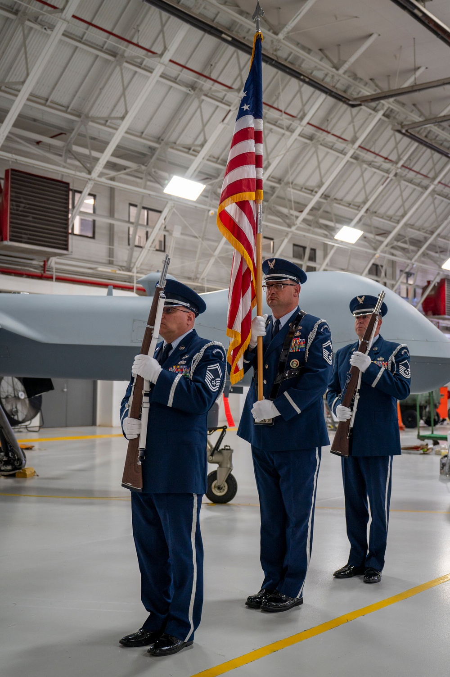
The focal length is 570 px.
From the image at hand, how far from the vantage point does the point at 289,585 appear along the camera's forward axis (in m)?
3.31

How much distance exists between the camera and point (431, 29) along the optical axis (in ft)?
35.9

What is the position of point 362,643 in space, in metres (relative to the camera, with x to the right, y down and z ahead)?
(0.69, 1.53, 2.86)

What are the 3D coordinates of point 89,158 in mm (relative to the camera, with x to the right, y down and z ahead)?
(-3118, -4150, 13133)

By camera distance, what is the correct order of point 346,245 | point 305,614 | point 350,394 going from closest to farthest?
1. point 305,614
2. point 350,394
3. point 346,245

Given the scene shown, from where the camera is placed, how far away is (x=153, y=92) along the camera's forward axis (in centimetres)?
1324

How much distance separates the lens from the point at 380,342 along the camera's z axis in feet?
14.0

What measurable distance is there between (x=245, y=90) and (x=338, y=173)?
48.6 feet

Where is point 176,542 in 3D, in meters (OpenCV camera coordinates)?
(-0.23, 0.98, 2.74)

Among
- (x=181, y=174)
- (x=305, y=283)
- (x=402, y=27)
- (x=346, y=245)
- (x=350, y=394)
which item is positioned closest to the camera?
(x=350, y=394)

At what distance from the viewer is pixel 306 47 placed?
13734mm

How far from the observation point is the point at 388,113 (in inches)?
672

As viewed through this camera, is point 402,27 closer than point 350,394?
No

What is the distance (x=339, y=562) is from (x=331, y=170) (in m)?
15.1

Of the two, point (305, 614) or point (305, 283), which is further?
point (305, 283)

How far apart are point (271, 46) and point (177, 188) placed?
3799mm

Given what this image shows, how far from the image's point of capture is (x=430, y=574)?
4.07m

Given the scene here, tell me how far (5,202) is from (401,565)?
10351mm

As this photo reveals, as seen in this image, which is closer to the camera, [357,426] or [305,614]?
[305,614]

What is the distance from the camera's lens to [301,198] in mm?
18703

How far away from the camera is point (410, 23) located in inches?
488

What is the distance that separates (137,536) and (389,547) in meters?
2.76

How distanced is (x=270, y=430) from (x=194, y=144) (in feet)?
39.8
